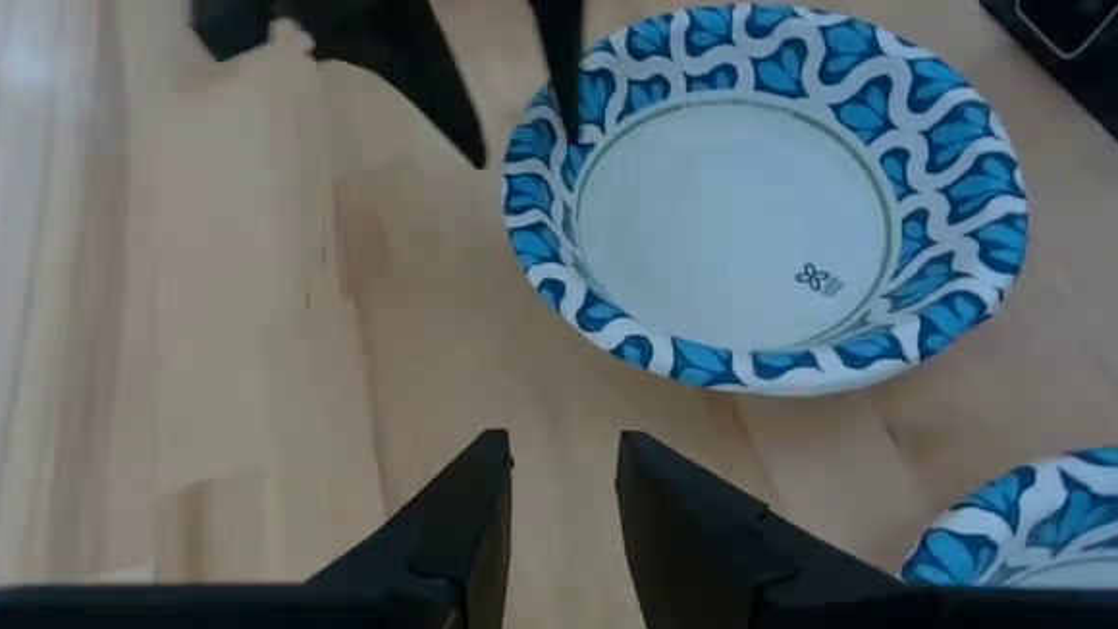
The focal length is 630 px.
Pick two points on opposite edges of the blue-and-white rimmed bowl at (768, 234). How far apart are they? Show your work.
Actual span ~ 18.0 cm
Edge pixels: (504, 188), (1026, 211)
Apparent span = sqrt((1026 - 504)**2 + (211 - 188)**2) = 523 px
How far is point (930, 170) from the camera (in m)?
0.237
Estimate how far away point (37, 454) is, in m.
0.269
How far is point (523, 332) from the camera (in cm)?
26.3
